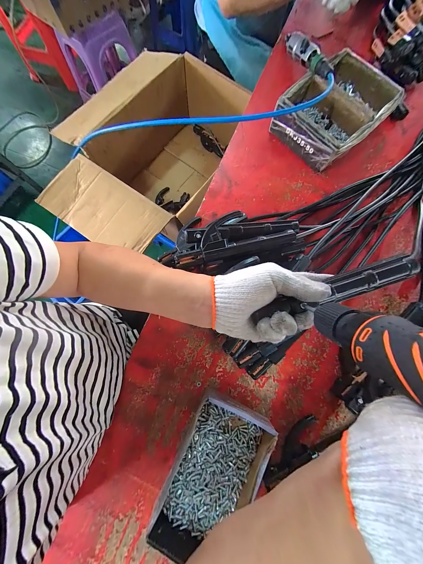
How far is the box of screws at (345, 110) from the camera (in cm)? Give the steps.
Edge pixels: (290, 149), (373, 66)
Actual span across the line of sight ≈ 28.0 cm
Apparent span = √((373 − 290)² + (149 − 66)²) = 117 px
Focal length ≈ 190 px
Distance = focal length × actual span / apparent span = 190 × 28.0 / 117 = 45.5 cm
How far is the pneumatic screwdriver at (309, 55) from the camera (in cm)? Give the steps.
Edge pixels: (285, 36), (333, 72)
Actual span across the line of sight ≈ 14.2 cm
Apparent span = √((333 − 285)² + (72 − 36)²) = 60 px
Distance = focal length × actual span / apparent span = 190 × 14.2 / 60 = 45.0 cm
